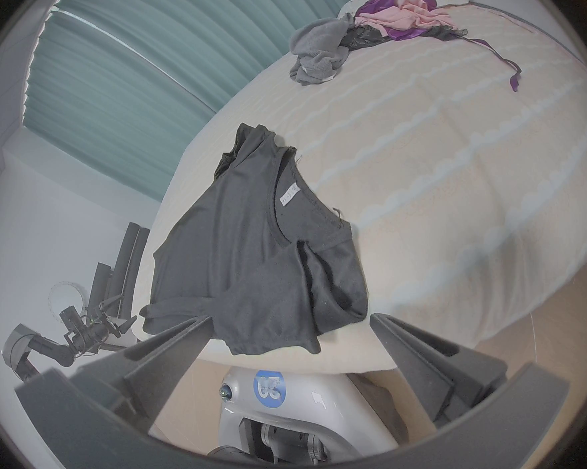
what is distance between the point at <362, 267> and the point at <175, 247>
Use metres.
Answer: Close to 0.472 metres.
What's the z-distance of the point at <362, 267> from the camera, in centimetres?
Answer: Its depth is about 14.6 centimetres.
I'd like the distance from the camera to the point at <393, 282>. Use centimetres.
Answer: Looks like 12.6 centimetres.
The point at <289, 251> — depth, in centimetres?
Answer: Somewhere near 17.6 centimetres.
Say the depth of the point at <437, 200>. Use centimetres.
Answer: Looks like 12.3 centimetres.
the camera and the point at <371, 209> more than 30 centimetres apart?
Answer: no
